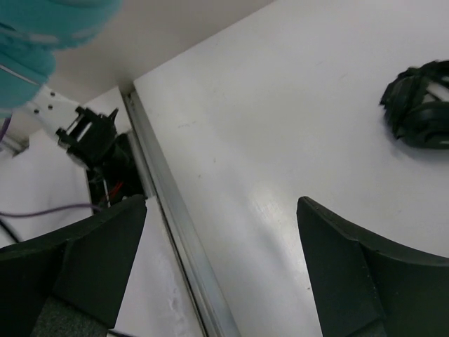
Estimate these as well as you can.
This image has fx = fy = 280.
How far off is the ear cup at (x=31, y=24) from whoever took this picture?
115 millimetres.
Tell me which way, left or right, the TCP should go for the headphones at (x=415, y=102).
Right.
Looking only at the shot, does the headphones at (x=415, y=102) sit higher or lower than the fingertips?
Higher.
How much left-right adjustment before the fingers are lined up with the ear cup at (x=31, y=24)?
Left by 78 millimetres.
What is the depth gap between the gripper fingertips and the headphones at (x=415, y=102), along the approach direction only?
233 millimetres.
